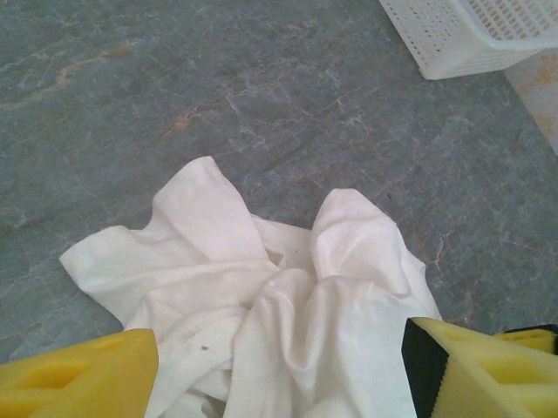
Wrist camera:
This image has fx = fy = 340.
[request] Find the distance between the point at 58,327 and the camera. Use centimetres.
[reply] 24.3 cm
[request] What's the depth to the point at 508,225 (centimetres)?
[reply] 44.0 cm
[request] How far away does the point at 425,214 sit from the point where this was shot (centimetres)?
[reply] 39.9 cm
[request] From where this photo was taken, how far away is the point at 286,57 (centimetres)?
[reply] 41.8 cm
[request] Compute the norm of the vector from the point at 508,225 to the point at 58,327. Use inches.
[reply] 19.8 in
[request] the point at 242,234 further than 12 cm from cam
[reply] yes
